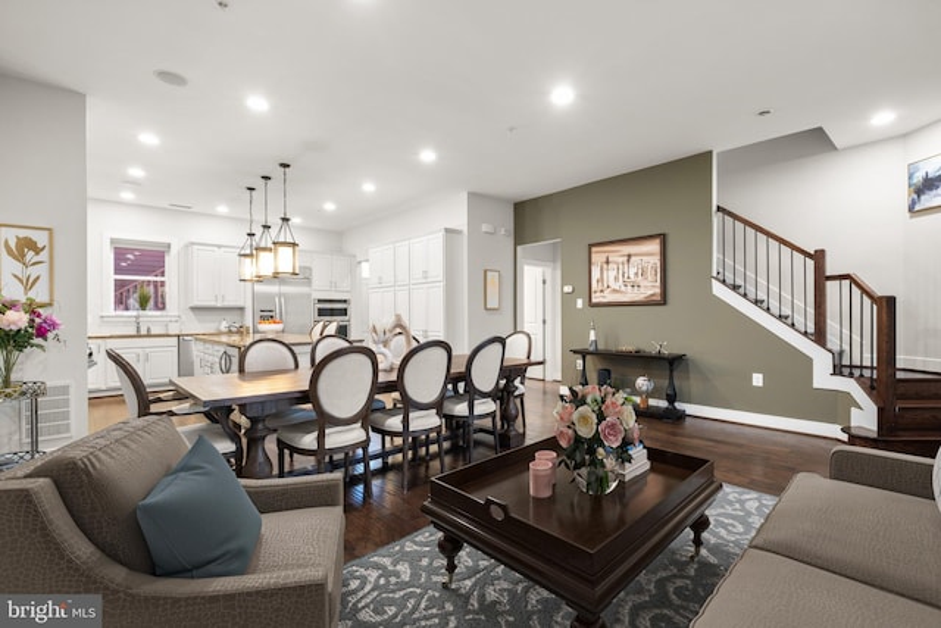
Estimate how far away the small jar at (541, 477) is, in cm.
179.2
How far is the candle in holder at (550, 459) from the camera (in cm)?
189.4
